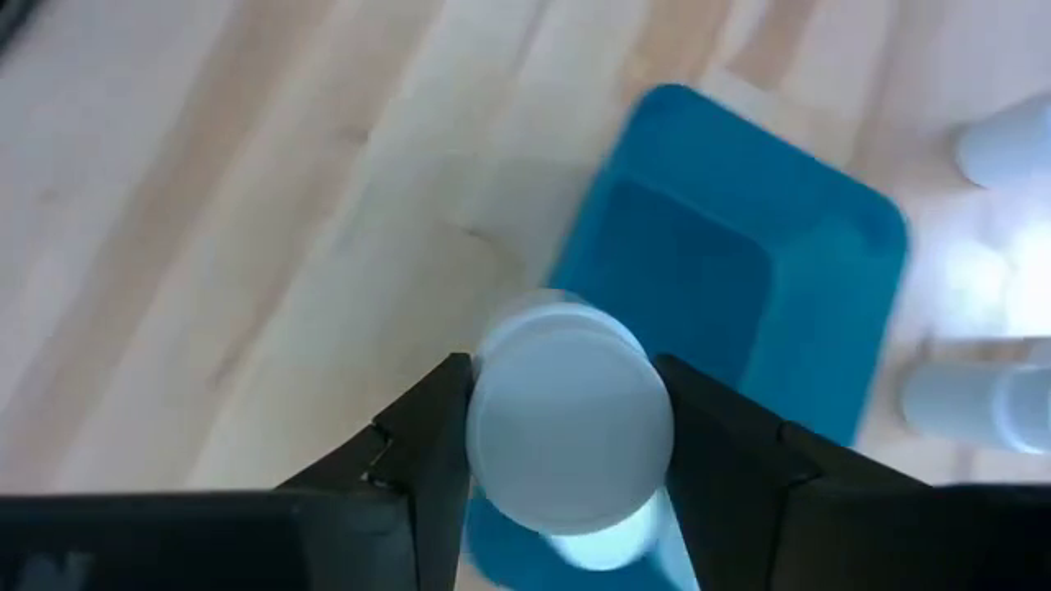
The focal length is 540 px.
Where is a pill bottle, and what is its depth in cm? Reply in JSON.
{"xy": [570, 430], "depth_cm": 8.4}
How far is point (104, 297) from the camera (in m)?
0.208
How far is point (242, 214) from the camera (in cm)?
22.3
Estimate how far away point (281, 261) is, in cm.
22.4
